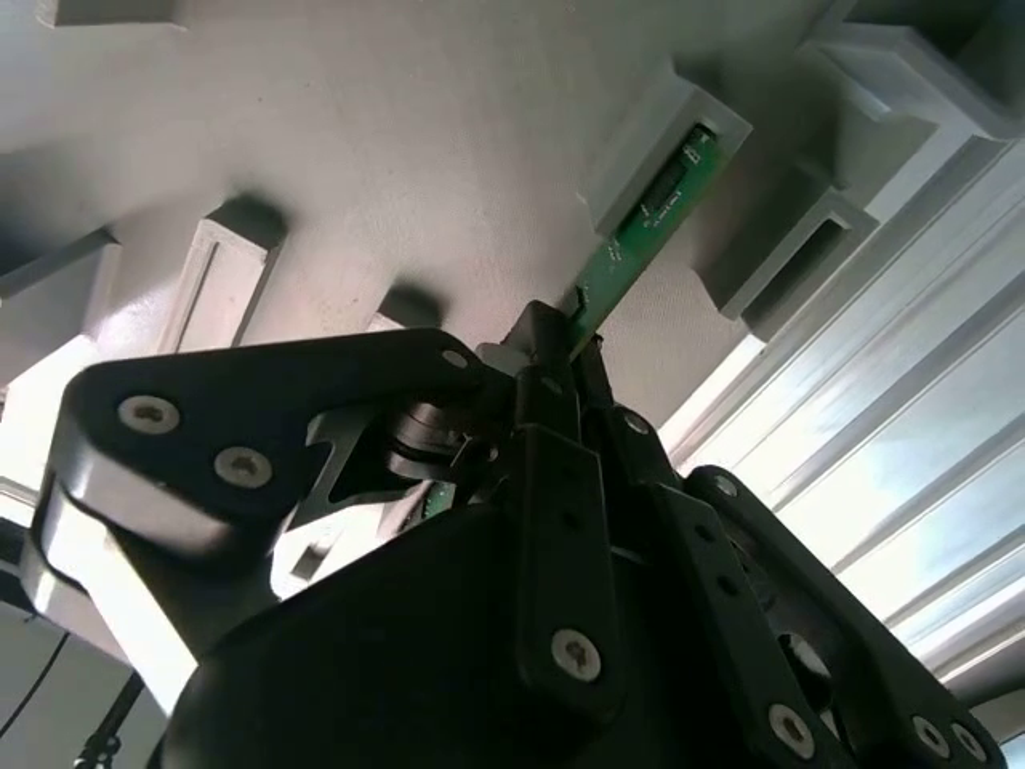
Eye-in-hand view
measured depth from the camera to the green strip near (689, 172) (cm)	13
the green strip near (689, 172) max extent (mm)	51
